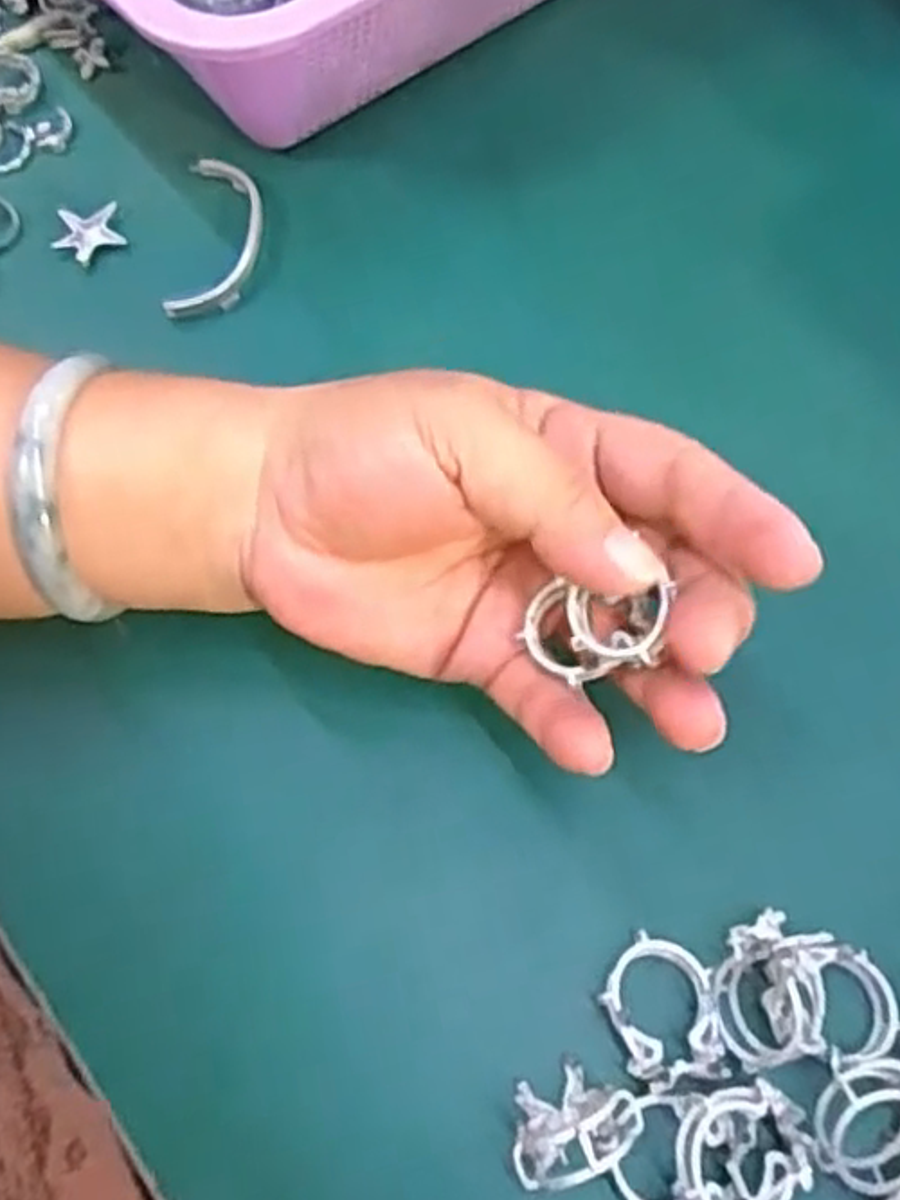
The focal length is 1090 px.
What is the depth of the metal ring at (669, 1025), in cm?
25.5
